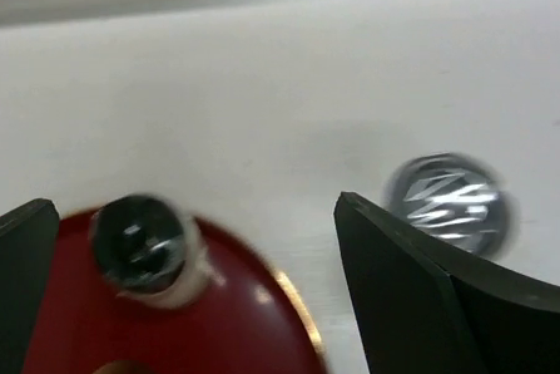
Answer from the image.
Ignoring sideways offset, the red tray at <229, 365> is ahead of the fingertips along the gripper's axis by 2.4 cm.
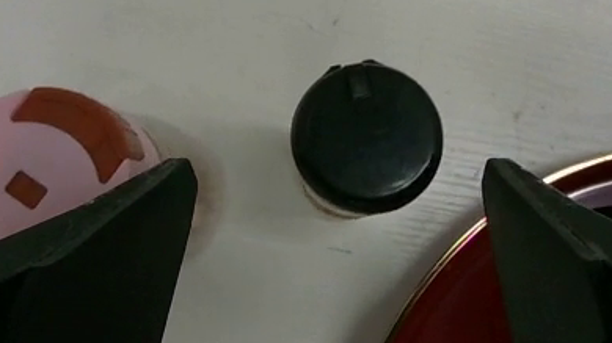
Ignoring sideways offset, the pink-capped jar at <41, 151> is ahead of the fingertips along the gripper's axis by 0.7 cm.
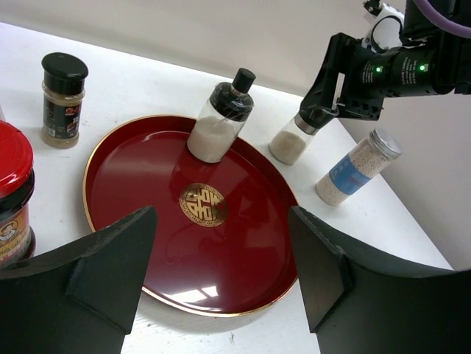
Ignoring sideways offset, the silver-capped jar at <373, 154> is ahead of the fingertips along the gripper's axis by 23.7 cm.
